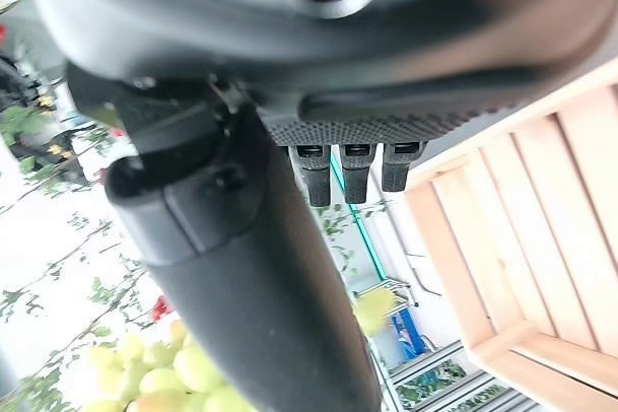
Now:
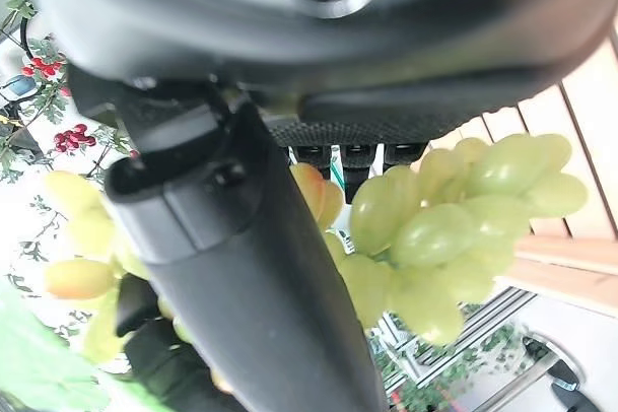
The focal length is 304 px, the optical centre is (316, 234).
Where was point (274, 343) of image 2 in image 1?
moved
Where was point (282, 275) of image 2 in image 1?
on the gripper
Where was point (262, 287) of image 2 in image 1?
moved
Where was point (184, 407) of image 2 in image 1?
out of view
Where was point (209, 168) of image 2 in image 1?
on the gripper
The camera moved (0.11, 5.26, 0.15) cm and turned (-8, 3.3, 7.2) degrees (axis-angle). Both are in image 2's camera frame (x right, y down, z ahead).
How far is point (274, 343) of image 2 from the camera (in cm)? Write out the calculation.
Match in image 1: it moved, so can't triangulate
Depth by eye: about 7.4 cm
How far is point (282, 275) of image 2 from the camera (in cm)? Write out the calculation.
Match in image 1: it moves with the camera, so can't triangulate
Depth by eye: about 6.6 cm
